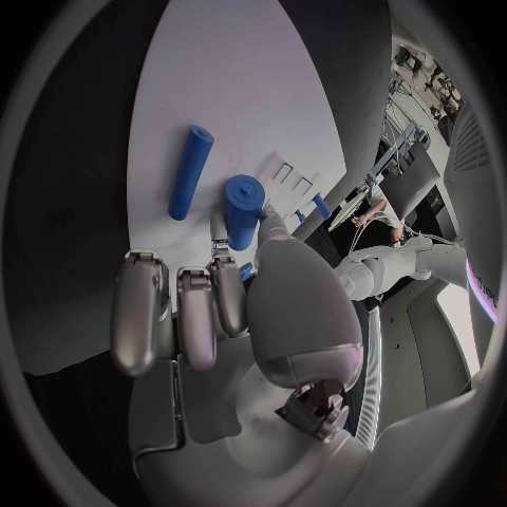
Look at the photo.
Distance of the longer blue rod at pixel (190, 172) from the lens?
2.6 in.
